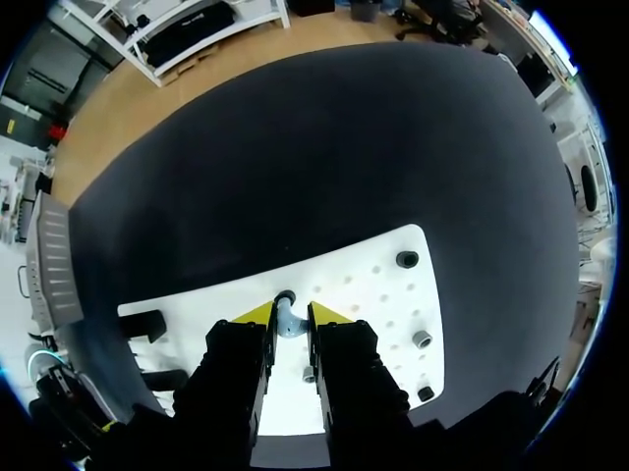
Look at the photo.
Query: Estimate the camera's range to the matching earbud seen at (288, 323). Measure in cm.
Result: Looks like 9.3 centimeters.
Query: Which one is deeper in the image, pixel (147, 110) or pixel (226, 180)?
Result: I think pixel (147, 110).
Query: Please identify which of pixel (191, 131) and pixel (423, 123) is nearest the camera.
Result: Pixel (423, 123) is nearer.
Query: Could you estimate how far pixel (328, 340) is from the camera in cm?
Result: I'd say 7.6 centimeters.
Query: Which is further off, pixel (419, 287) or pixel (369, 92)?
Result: Pixel (369, 92) is deeper.
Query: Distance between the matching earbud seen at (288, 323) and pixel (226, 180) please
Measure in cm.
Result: Best guess: 11.4 centimeters.
